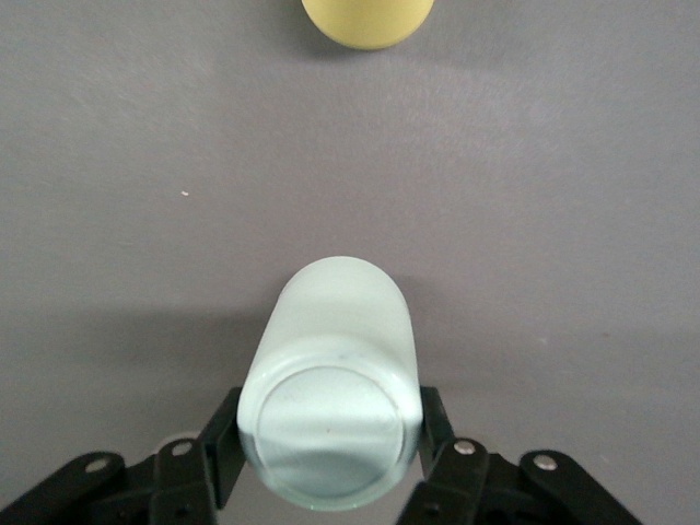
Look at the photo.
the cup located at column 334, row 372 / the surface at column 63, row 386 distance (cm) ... 21.8
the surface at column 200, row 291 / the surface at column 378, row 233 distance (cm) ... 10.9
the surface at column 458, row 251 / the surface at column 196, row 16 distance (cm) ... 19.5
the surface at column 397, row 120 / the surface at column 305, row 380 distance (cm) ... 16.5
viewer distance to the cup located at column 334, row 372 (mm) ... 122
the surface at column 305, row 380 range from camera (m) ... 0.123
